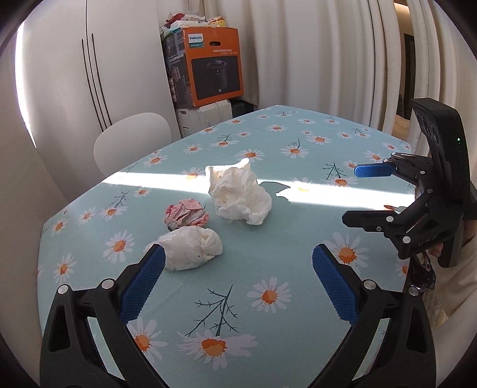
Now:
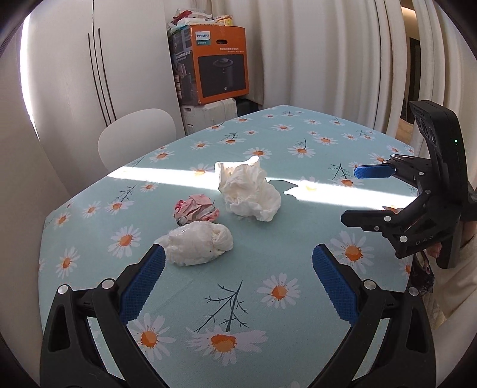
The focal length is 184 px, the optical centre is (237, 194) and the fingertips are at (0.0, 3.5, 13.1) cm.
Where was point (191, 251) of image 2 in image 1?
[180, 257]
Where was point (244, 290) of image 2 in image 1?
[234, 294]
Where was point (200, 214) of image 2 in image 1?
[189, 219]
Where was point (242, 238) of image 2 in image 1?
[232, 242]
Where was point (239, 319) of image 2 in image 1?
[229, 323]
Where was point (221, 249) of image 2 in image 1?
[211, 254]
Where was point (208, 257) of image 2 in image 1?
[197, 262]
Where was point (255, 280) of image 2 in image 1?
[245, 284]
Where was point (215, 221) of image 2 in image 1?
[204, 225]
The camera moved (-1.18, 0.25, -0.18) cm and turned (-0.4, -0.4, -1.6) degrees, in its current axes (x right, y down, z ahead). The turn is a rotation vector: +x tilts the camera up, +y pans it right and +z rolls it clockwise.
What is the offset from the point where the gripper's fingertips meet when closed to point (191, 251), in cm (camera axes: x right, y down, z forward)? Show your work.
Same point in image 1: (180, 257)
Lens distortion: too large to triangulate
Depth ≈ 17.5 cm
Right of the camera ≈ -4.6 cm
Down from the camera ≈ 5.7 cm
Offset = (right, down, depth) − fingertips = (-4.6, 5.7, 17.5) − (0.0, 3.5, 13.1) = (-4.6, 2.2, 4.4) cm
Would the fingertips close on that exact spot? no
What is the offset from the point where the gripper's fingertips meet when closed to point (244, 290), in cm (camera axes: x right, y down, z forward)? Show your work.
Same point in image 1: (234, 294)
Lens distortion: too large to triangulate
Depth ≈ 16.8 cm
Right of the camera ≈ 0.7 cm
Down from the camera ≈ 9.7 cm
Offset = (right, down, depth) − fingertips = (0.7, 9.7, 16.8) − (0.0, 3.5, 13.1) = (0.7, 6.2, 3.7) cm
Would the fingertips close on that exact spot? no
